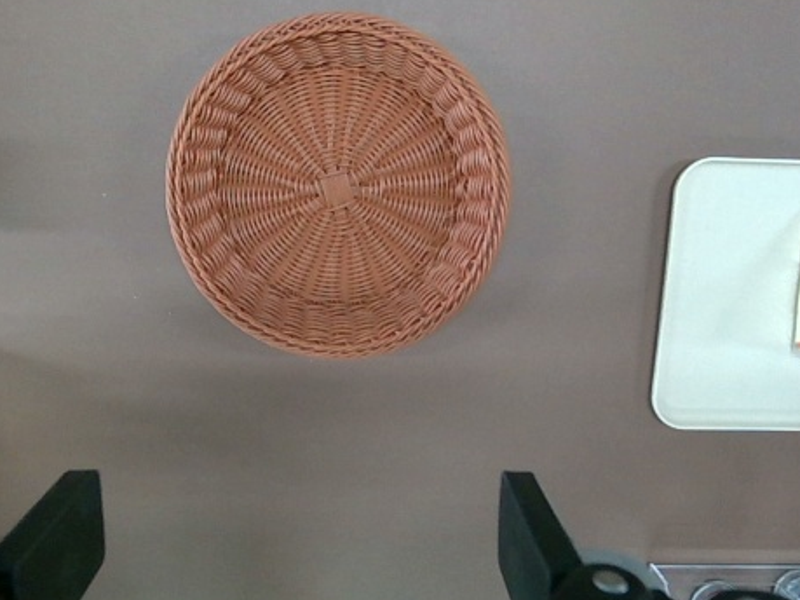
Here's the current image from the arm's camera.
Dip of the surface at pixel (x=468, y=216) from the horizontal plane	51°
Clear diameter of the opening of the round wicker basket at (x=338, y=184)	27.5 cm
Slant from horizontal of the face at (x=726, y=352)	0°
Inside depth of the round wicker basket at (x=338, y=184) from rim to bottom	4.4 cm
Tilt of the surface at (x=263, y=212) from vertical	89°
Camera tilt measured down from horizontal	77°
